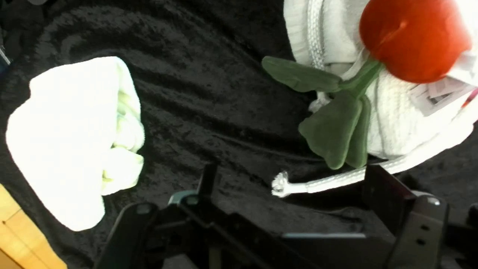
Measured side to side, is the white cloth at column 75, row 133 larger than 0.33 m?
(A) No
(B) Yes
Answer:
(A) No
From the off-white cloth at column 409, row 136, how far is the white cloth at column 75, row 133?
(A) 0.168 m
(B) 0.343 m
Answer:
(B) 0.343 m
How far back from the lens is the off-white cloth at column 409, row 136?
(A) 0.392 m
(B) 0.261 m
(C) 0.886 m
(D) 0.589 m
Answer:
(B) 0.261 m
